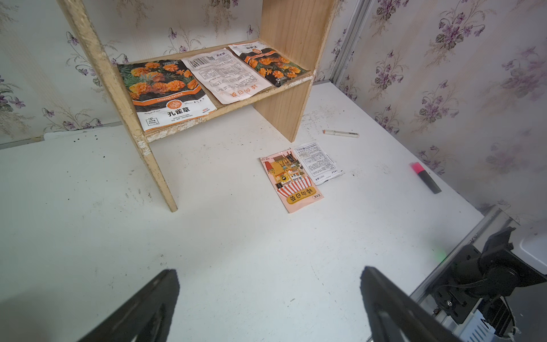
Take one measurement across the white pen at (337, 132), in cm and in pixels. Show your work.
Actual span ~ 13.3 cm
Edges: (323, 131), (359, 135)
Apparent span = sqrt((359 - 323)**2 + (135 - 131)**2) = 36 px
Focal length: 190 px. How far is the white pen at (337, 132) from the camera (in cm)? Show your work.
Depth = focal length * actual span / apparent span = 190 * 13.3 / 36 = 70.2 cm
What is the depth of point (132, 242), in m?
0.384
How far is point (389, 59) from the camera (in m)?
0.737
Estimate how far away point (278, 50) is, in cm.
49.5
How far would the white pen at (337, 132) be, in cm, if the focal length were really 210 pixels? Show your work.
Depth = focal length * actual span / apparent span = 210 * 13.3 / 36 = 77.6 cm
